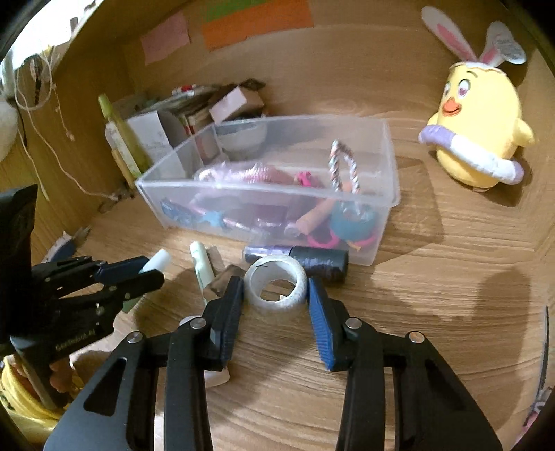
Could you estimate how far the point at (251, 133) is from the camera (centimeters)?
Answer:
28.8 cm
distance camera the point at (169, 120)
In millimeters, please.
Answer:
283 mm
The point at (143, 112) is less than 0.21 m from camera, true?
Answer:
No
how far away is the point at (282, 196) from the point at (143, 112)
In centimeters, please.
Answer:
36.5 cm
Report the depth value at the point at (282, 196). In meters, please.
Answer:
0.144 m
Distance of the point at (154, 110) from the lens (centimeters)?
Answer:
29.3 cm
